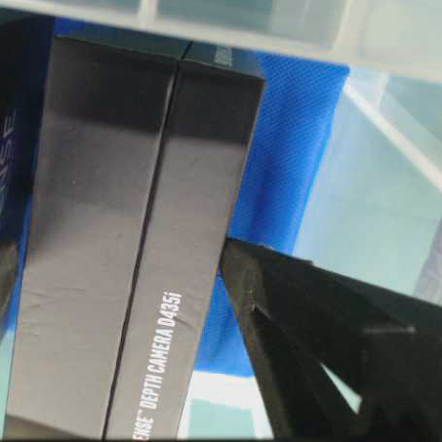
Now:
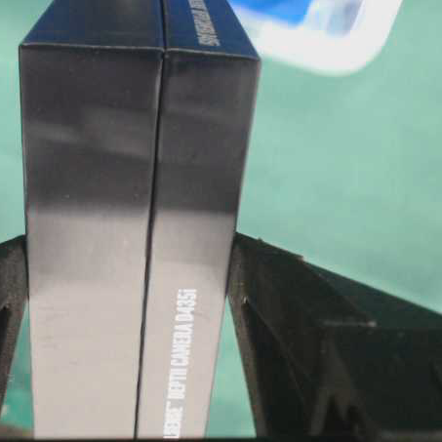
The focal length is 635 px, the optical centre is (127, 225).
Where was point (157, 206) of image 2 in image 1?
moved
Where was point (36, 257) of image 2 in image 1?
moved
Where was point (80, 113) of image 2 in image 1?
moved
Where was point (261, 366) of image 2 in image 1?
on the gripper
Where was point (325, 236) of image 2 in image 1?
out of view
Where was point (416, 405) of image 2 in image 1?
on the gripper
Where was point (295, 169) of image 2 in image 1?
out of view
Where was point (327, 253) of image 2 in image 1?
out of view
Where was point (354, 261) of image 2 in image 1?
out of view
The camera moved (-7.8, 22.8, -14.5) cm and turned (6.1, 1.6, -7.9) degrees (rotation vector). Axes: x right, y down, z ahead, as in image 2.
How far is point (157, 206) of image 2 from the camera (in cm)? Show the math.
Match in image 1: it moved, so can't triangulate
Depth by eye: about 13.2 cm
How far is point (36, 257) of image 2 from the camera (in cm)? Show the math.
Match in image 1: it moved, so can't triangulate
Depth by eye: about 13.9 cm
